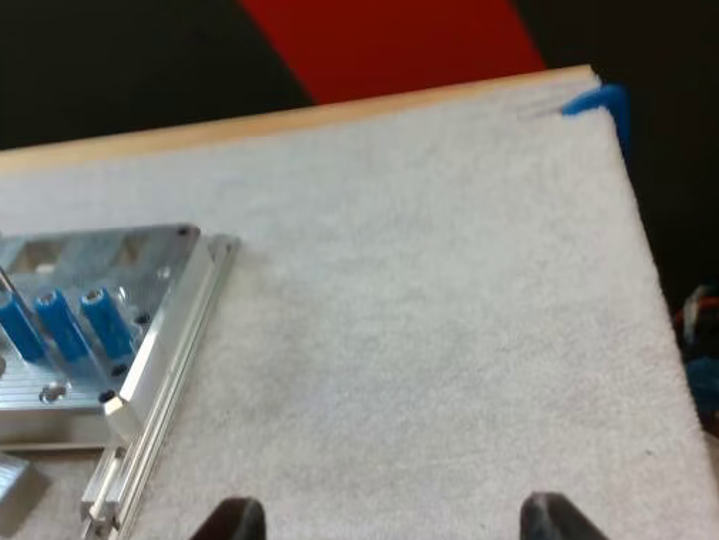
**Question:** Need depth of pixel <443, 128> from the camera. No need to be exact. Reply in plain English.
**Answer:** The camera sees pixel <443, 128> at a depth of 79 centimetres.

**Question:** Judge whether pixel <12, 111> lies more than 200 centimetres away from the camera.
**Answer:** No.

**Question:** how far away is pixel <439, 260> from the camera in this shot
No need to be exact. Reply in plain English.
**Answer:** Pixel <439, 260> is at a depth of 65 centimetres.

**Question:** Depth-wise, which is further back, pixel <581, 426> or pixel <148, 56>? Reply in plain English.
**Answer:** Between pixel <148, 56> and pixel <581, 426>, the one that lies farther from the camera is pixel <148, 56>.

